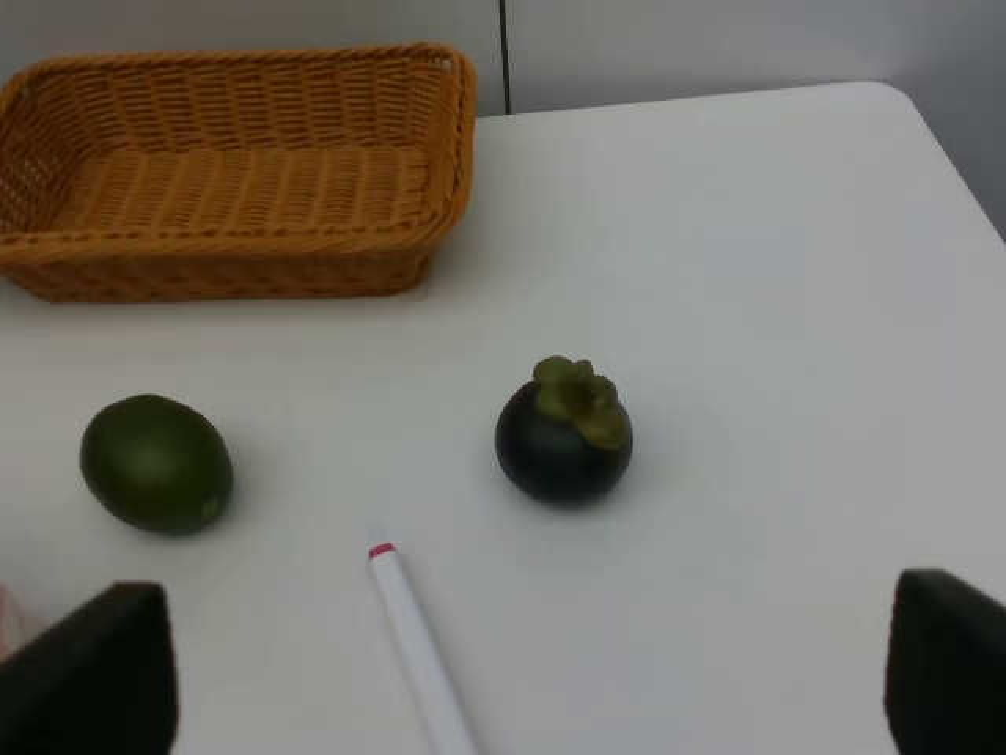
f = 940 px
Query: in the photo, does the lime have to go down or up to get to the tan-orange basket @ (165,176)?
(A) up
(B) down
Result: (A)
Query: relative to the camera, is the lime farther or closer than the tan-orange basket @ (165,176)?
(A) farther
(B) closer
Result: (B)
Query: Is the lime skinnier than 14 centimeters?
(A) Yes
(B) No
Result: (A)
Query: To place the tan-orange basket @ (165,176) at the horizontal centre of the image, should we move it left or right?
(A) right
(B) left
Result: (A)
